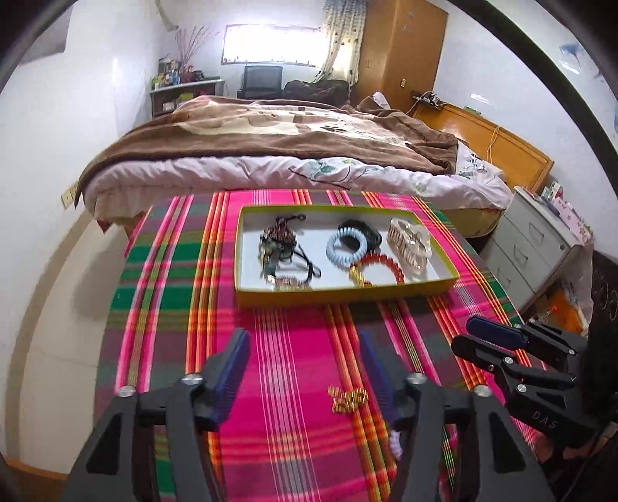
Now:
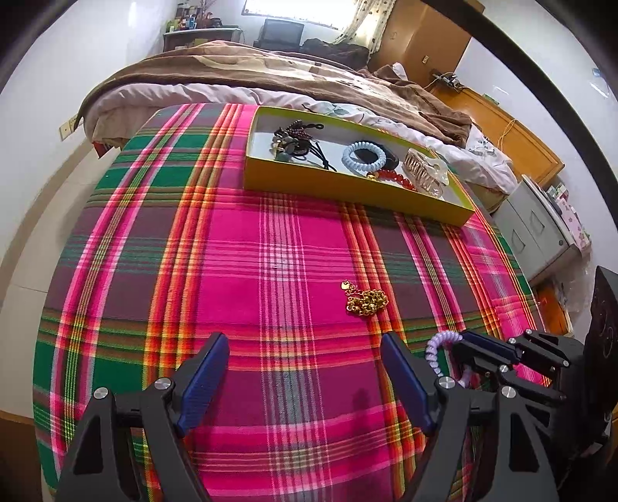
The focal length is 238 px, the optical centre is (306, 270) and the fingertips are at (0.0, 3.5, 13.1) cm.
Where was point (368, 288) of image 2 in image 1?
[351, 388]
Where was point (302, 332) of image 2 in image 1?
[298, 432]
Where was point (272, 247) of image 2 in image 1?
[269, 366]
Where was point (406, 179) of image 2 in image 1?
[390, 258]
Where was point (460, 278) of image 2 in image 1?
[443, 351]
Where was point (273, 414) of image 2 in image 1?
[282, 489]
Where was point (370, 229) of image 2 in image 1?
[353, 329]
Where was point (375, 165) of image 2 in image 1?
[357, 256]
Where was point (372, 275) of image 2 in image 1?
[355, 376]
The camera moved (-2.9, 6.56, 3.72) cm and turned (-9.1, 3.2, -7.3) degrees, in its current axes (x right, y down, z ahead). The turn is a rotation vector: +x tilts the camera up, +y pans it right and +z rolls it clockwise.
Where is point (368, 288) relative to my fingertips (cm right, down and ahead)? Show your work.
Match in image 1: (351, 388)
Lens distortion: too large to triangulate
Depth ≈ 17.4 cm
Right of the camera = (x - centre x) · depth / focal length = (368 - 306) · 17.4 / 238 = 4.5 cm
Down from the camera = (y - centre y) · depth / focal length = (288 - 270) · 17.4 / 238 = 1.3 cm
Offset = (right, down, depth) - fingertips = (4.5, 1.3, 17.4) - (0.0, 3.5, 13.1) = (4.5, -2.2, 4.3) cm
If I closed now, would that point be between the fingertips? no
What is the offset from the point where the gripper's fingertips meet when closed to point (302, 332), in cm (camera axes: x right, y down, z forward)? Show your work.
Match in image 1: (298, 432)
Lens distortion: too large to triangulate
Depth ≈ 14.3 cm
Right of the camera = (x - centre x) · depth / focal length = (302 - 306) · 14.3 / 238 = -0.2 cm
Down from the camera = (y - centre y) · depth / focal length = (332 - 270) · 14.3 / 238 = 3.7 cm
Offset = (right, down, depth) - fingertips = (-0.2, 3.7, 14.3) - (0.0, 3.5, 13.1) = (-0.2, 0.2, 1.2) cm
If I closed now, would that point be between the fingertips? maybe
